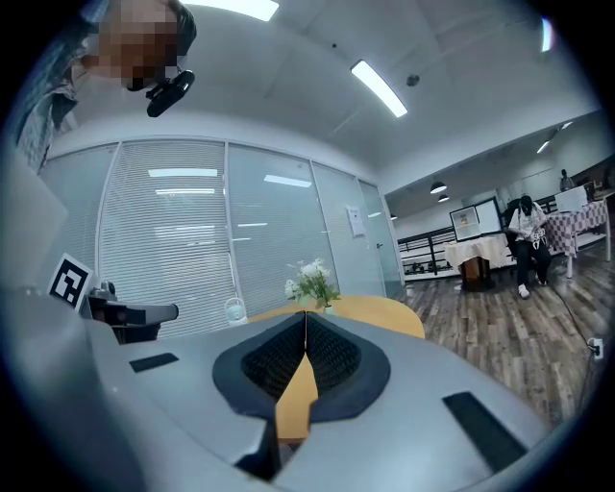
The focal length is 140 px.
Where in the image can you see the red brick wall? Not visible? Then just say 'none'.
none
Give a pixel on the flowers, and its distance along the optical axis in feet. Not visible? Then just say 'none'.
(312,280), 1.7 feet
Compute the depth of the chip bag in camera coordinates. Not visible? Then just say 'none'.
none
